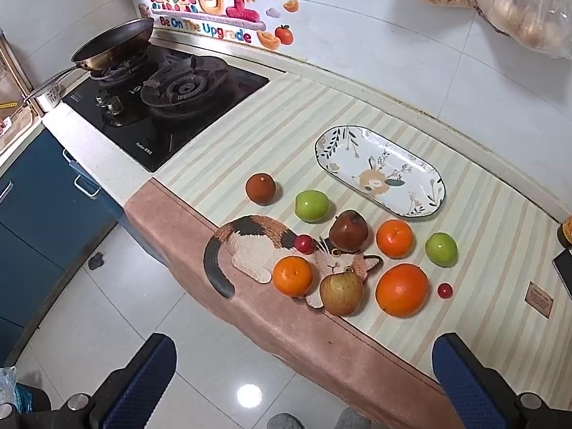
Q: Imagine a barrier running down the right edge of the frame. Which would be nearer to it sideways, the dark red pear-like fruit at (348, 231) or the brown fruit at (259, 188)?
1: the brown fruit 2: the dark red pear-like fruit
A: 2
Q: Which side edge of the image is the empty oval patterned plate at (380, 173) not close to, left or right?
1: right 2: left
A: 2
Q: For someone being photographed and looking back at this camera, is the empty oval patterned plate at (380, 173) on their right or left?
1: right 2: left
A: 2
